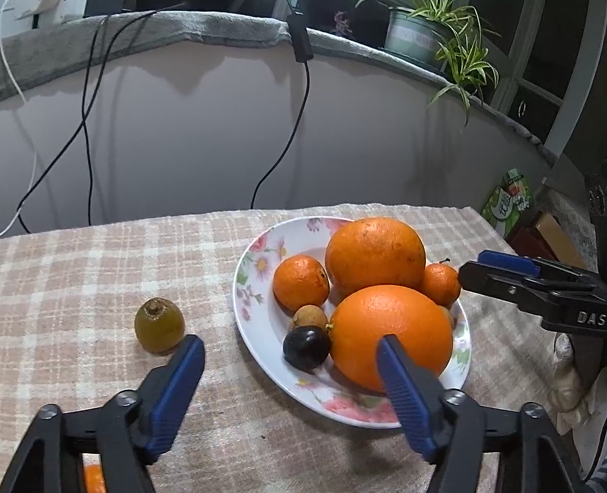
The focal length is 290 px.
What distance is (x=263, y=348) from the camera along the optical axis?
151mm

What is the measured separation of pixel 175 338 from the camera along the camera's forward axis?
157 mm

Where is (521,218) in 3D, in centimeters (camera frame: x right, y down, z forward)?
(62.8, -8.9, 67.2)

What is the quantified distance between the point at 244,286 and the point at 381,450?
13.4 cm

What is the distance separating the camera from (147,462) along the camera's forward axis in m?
0.054

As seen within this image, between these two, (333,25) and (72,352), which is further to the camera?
(333,25)

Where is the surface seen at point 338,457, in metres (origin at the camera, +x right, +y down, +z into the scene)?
(0.022, 0.119, 0.135)

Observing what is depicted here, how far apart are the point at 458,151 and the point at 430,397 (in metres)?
0.645

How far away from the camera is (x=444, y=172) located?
1.974 ft

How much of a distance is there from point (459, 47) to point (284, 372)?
48.5 cm

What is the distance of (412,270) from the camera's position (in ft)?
0.596

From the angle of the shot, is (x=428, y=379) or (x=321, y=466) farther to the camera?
(x=321, y=466)

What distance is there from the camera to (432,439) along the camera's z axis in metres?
0.060

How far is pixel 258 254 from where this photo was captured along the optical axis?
0.667 ft

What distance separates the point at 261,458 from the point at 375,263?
13.3cm

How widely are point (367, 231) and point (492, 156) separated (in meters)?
0.684

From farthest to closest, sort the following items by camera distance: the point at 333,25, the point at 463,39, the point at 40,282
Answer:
1. the point at 333,25
2. the point at 463,39
3. the point at 40,282

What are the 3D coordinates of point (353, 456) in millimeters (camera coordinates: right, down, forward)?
(31, 121, 136)

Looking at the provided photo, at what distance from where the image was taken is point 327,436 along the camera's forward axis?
145mm

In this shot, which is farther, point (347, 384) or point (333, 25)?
point (333, 25)

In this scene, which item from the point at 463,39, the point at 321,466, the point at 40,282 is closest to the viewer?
the point at 321,466

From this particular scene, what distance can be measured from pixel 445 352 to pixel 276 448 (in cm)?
10.8

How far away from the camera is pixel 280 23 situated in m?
0.287
